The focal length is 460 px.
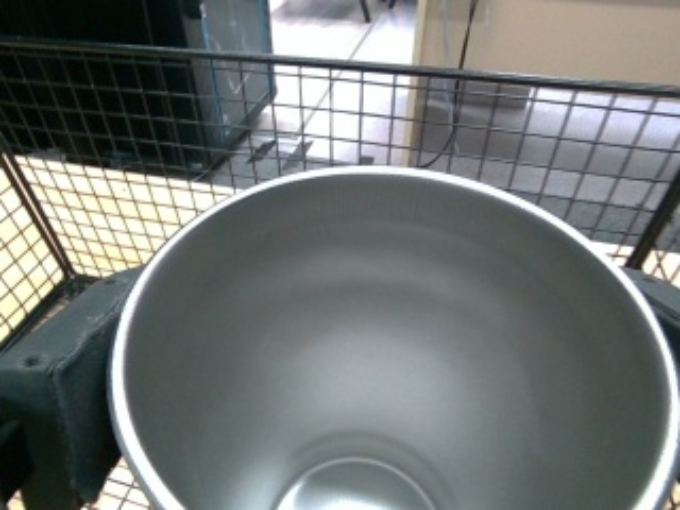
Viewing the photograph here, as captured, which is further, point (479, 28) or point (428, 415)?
point (479, 28)

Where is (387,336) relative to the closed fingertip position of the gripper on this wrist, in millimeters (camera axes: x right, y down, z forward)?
(6, 16, 14)

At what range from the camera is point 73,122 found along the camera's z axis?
1.174 meters

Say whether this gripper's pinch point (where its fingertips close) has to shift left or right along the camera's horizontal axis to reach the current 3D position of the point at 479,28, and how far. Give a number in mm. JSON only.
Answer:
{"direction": "right", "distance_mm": 383}

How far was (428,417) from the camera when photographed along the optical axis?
123 mm

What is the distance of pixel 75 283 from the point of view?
0.307m

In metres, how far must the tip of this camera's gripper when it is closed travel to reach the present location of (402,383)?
0.034

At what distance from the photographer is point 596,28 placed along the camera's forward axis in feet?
4.126

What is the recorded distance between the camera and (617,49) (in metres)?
1.283

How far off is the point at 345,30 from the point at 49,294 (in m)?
2.797

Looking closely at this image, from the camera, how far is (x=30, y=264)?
0.335 meters

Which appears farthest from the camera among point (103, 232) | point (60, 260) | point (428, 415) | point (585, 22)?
point (585, 22)

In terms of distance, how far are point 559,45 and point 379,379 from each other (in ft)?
4.766

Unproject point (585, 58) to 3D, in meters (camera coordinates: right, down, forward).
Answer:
(0.693, -0.556, 1.307)

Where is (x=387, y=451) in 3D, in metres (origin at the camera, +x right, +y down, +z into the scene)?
(0.013, 0.055, 0.130)

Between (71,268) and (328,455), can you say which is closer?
(328,455)

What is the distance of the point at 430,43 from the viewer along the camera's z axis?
135.1 centimetres

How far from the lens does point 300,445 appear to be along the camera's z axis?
126 mm

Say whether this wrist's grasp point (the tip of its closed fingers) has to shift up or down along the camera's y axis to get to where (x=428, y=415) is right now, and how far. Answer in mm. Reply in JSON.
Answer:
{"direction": "down", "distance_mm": 36}

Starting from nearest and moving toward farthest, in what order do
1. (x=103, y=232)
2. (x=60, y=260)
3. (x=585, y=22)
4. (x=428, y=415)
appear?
(x=428, y=415), (x=60, y=260), (x=103, y=232), (x=585, y=22)

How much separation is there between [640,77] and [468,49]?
0.494 m

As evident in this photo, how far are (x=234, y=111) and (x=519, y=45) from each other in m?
0.961

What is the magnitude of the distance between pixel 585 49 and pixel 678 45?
235 mm

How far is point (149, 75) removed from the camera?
3.951 feet

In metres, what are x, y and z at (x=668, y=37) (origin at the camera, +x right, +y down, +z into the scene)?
(0.883, -0.587, 1.247)

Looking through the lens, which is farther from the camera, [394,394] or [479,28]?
[479,28]

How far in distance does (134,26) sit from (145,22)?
33 mm
